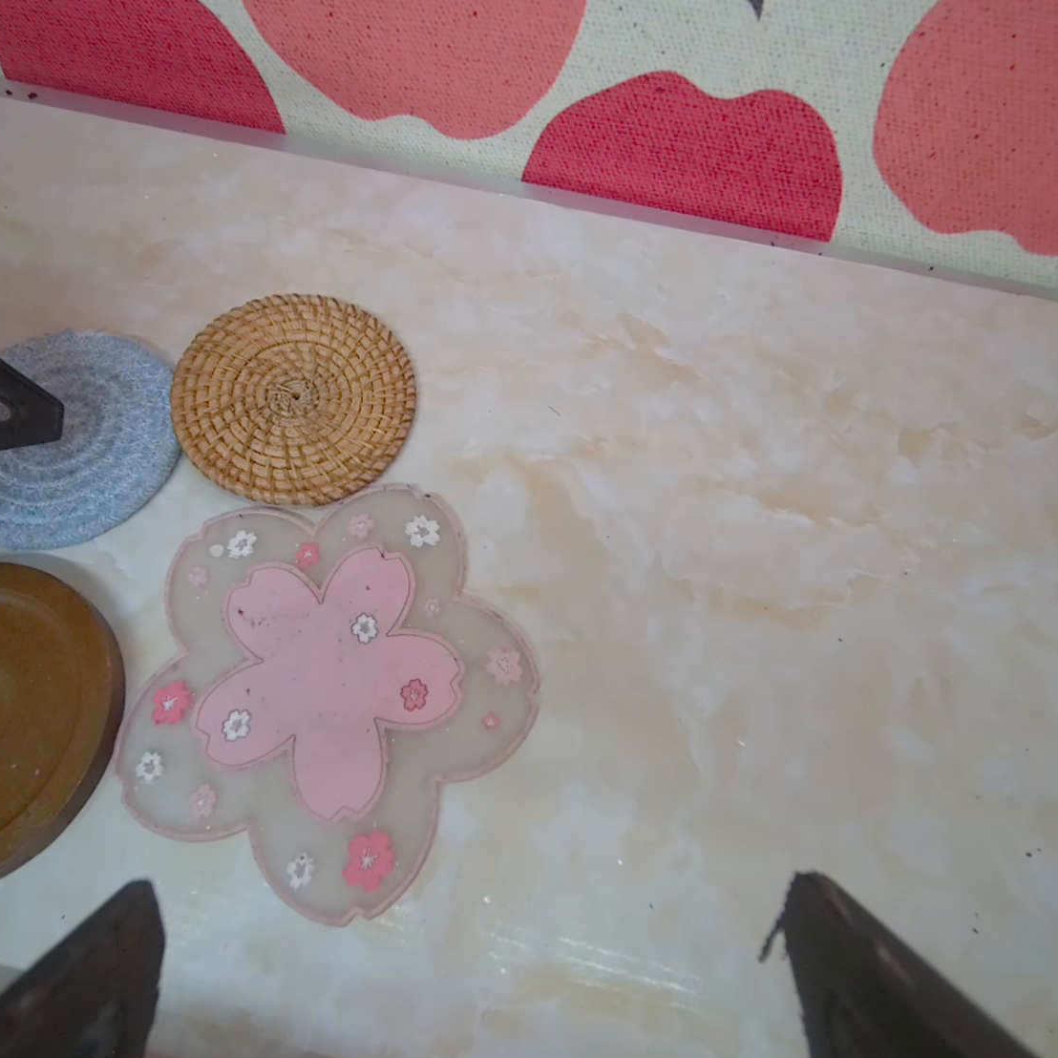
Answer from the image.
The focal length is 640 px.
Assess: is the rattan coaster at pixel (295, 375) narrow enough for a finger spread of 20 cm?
Yes.

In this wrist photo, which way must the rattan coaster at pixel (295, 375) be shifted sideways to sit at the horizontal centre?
Right.

